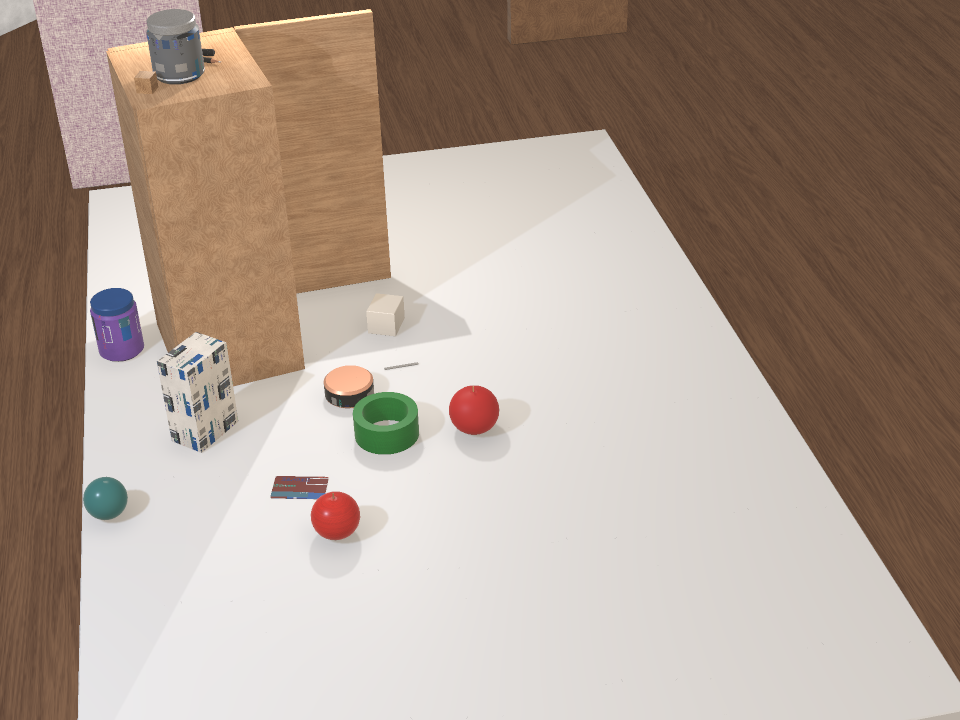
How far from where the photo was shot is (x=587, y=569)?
6.901 ft

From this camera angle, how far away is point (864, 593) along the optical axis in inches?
80.71

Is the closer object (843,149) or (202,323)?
(202,323)

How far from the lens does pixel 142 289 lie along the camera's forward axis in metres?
2.760

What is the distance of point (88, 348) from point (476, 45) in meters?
3.017

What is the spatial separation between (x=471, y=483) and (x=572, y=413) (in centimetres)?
24.5

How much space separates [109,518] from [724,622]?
0.940 metres

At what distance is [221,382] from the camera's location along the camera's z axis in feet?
7.670

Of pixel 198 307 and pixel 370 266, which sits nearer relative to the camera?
pixel 198 307

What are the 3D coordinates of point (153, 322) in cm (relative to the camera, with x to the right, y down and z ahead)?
(-60.9, -7.0, 266.6)

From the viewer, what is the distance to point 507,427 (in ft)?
7.818

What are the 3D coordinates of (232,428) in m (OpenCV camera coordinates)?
(-0.415, 0.115, 2.398)

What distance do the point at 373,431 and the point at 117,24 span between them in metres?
2.360

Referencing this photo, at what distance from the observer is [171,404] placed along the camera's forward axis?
2319 mm

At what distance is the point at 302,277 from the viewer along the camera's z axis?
2714mm

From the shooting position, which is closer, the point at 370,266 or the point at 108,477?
the point at 108,477

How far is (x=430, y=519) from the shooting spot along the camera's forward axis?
2.201m
